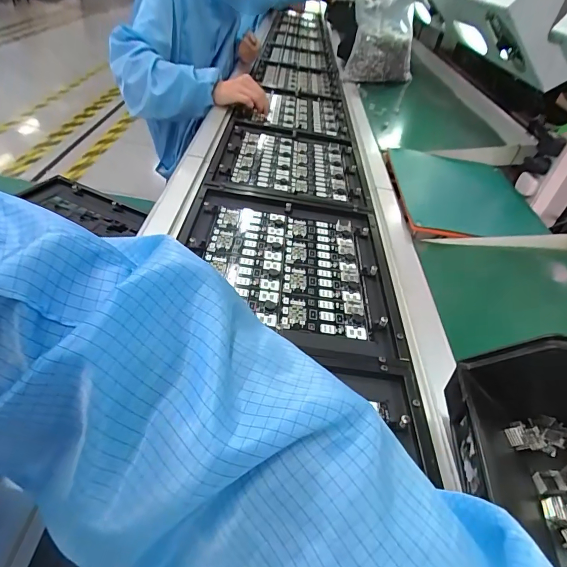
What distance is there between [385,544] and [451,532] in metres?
0.035

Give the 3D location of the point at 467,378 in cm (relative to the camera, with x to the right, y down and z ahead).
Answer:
(14.8, 7.6, 31.1)

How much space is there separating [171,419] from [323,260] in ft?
1.284

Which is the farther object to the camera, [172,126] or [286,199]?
[172,126]

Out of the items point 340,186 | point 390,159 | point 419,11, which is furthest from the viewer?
point 419,11

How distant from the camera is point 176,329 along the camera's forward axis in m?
0.160

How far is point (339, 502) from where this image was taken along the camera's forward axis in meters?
0.144

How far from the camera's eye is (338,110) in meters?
1.079

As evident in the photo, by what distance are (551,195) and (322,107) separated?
0.605 metres

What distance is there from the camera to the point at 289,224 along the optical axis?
0.575 meters

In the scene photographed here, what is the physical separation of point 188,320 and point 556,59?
743mm

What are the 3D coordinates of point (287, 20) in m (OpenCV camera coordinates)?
(0.024, -1.670, 2.466)

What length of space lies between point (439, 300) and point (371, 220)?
162 millimetres

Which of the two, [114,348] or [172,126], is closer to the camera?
[114,348]

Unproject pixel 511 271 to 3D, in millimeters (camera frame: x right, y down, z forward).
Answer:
(316, -16, 538)

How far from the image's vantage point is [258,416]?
0.150 m

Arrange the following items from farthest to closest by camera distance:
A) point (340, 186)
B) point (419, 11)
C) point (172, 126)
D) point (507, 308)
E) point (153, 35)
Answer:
point (419, 11), point (172, 126), point (153, 35), point (340, 186), point (507, 308)

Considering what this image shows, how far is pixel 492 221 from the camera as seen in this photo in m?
0.849

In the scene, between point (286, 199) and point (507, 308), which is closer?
point (507, 308)

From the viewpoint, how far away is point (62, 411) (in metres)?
0.145

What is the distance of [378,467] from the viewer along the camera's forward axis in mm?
153

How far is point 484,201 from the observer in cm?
84.3

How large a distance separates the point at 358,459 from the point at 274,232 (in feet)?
1.402
